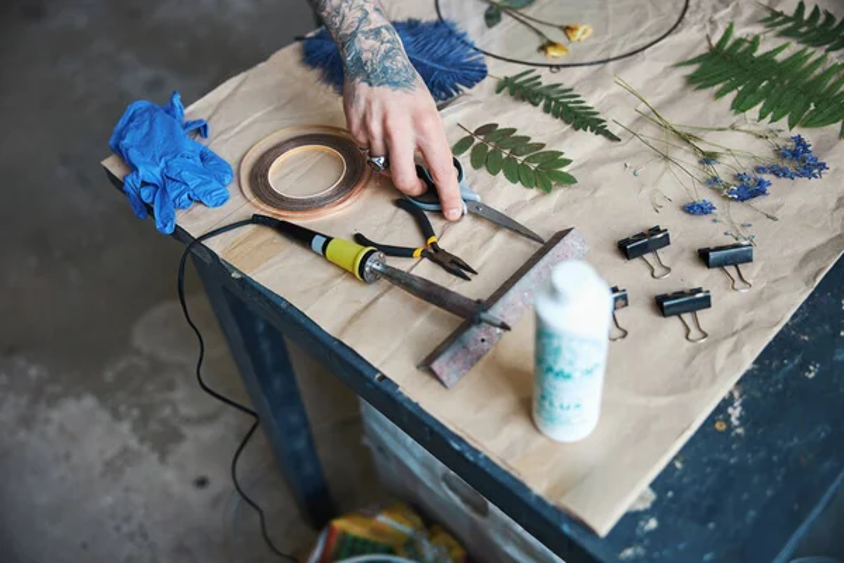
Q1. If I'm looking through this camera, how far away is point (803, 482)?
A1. about 112.0 centimeters

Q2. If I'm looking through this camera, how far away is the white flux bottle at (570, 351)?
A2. about 101.3 centimeters

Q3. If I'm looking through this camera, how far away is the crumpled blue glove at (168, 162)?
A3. about 137.4 centimeters

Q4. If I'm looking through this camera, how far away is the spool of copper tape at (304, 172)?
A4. about 139.3 centimeters

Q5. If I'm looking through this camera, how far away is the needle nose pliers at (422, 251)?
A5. about 126.7 centimeters

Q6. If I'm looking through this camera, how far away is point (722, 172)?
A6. about 132.0 centimeters

